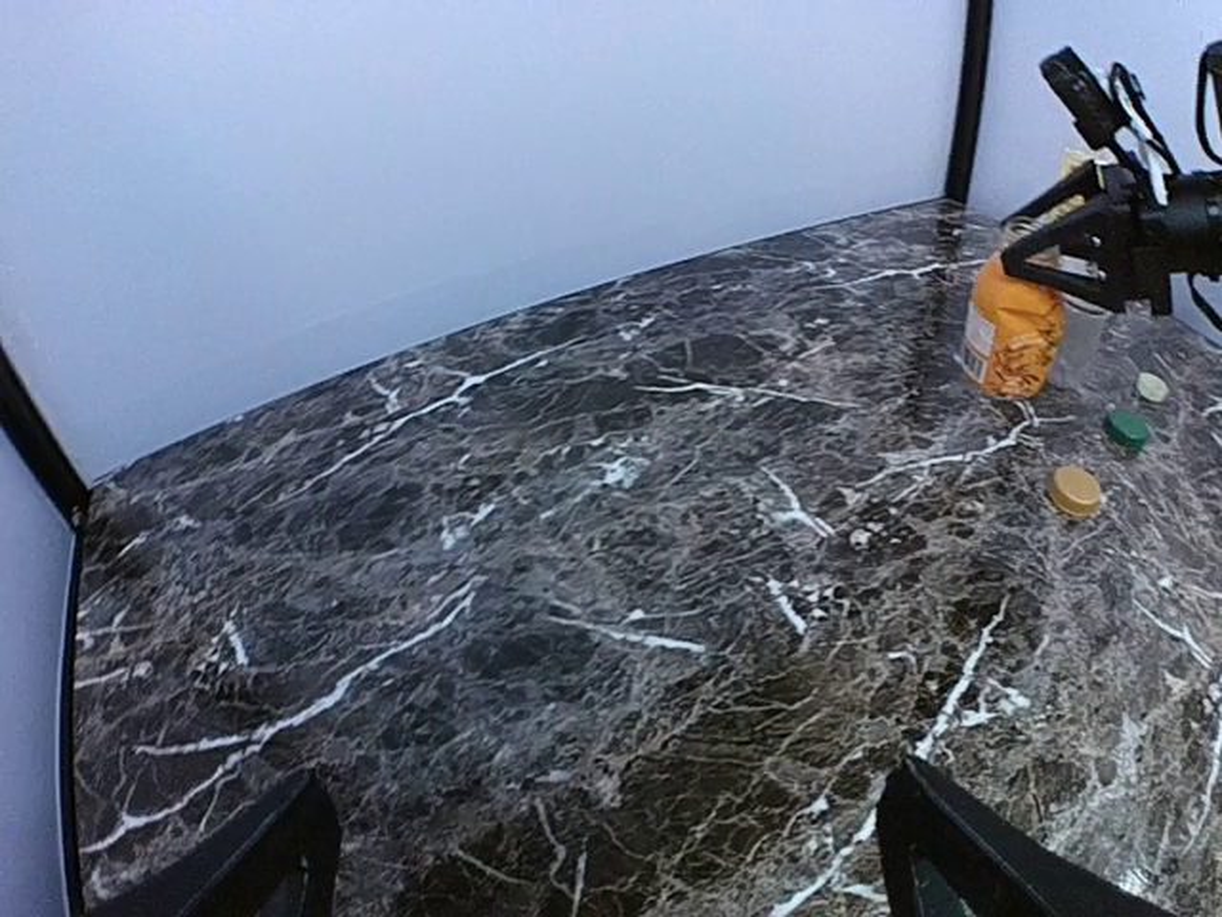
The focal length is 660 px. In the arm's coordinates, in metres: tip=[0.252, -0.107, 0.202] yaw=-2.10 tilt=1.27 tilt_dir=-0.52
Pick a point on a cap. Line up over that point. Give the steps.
Cap: at (1075, 491)
Spot straight below the gripper: below the picture
Error right in the picture ≈ 0.314 m
Error up in the picture ≈ 0.226 m
Picture right, in the arm's axes = (cos(yaw), sin(yaw)) = (cos(-2.10), sin(-2.10)) = (-0.505, -0.863)
Picture up, in the arm's axes = (-sin(yaw), cos(yaw)) = (0.863, -0.505)
Move = error right × picture right + error up × picture up = 0.314 × (-0.505, -0.863) + 0.226 × (0.863, -0.505) = (0.036, -0.385) m
Goal = tip + move = (0.252, -0.107) + (0.036, -0.385) = (0.288, -0.492) m
Length of the move = √(0.036² + (-0.385)²) = 0.387 m
Already lined up (within 0.02 m)? 0.387 ≥ 0.02, so no
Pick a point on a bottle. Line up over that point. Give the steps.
Bottle: at (1016, 316)
Spot straight below the gripper: below the picture
Error right in the picture ≈ 0.250 m
Error up in the picture ≈ 0.277 m
Picture right, in the arm's axes = (cos(yaw), sin(yaw)) = (cos(-2.10), sin(-2.10)) = (-0.505, -0.863)
Picture up, in the arm's axes = (-sin(yaw), cos(yaw)) = (0.863, -0.505)
Move = error right × picture right + error up × picture up = 0.250 × (-0.505, -0.863) + 0.277 × (0.863, -0.505) = (0.113, -0.356) m
Goal = tip + move = (0.252, -0.107) + (0.113, -0.356) = (0.365, -0.463) m
Length of the move = √(0.113² + (-0.356)²) = 0.374 m
Already lined up (within 0.02 m)? 0.374 ≥ 0.02, so no
